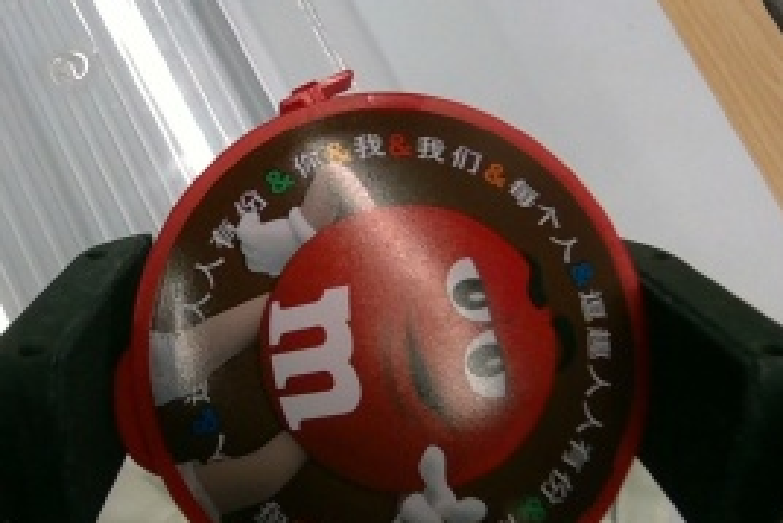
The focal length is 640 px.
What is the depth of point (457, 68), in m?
0.310
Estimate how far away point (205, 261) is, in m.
0.077
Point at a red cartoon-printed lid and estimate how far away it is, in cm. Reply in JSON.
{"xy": [381, 372], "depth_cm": 7.6}
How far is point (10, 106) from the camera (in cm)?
26.3
